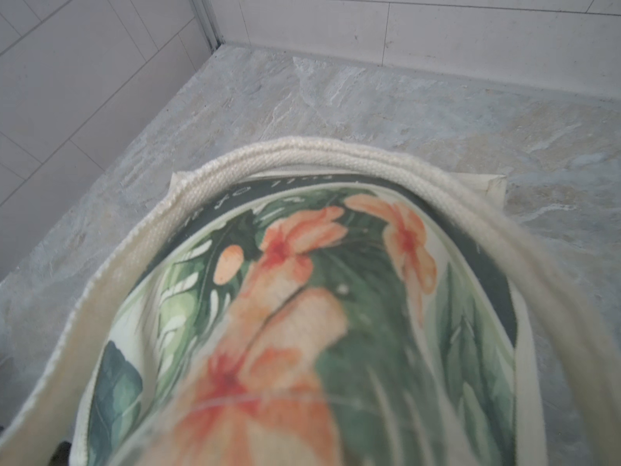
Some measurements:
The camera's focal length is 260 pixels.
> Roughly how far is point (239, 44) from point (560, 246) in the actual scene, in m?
~0.657 meters.
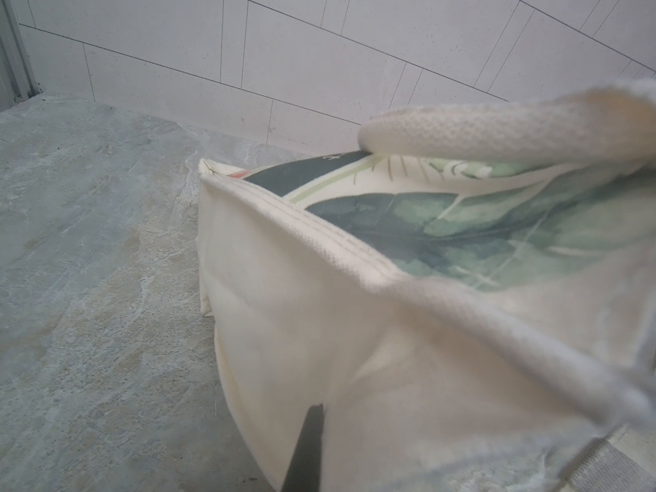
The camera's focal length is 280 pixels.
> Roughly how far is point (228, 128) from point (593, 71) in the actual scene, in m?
~0.753 meters.
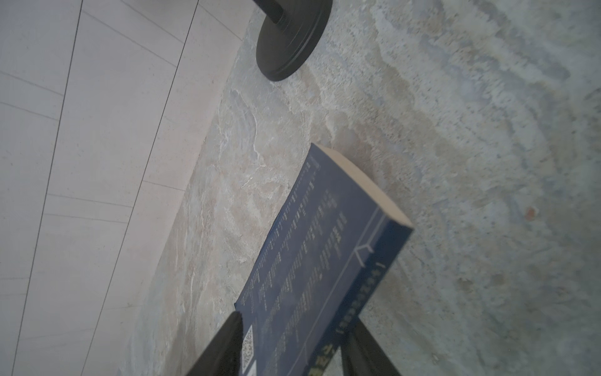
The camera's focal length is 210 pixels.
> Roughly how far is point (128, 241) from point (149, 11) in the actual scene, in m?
~0.392 meters.
